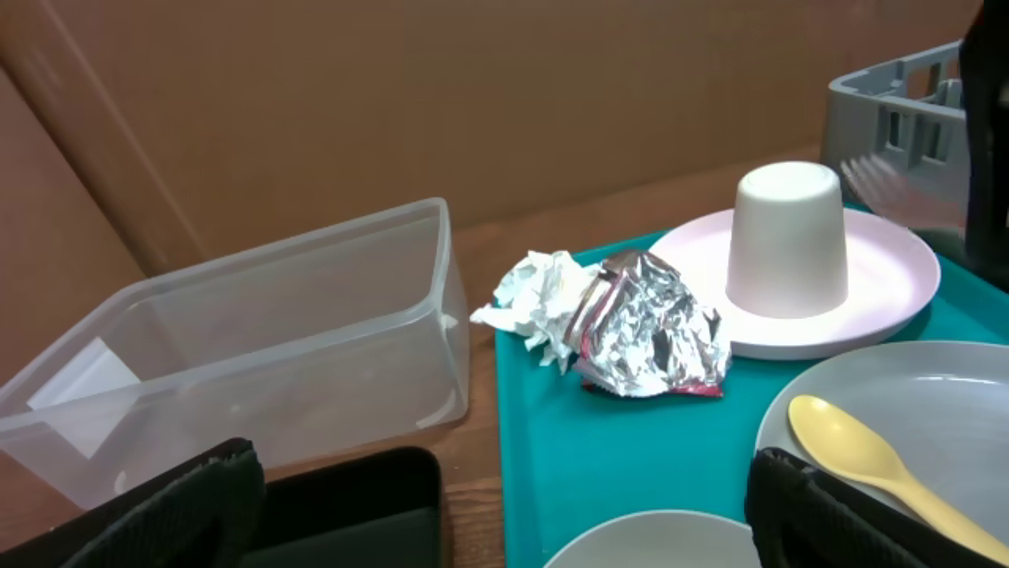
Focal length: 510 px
Could you tell me how long the white cup @ (x=789, y=237) is in the real world (centimetres)? Round it. Number only.

10

Tell me the distance from the viewpoint to the white cup @ (x=789, y=237). Answer in centimetres. Round it. Number only.

31

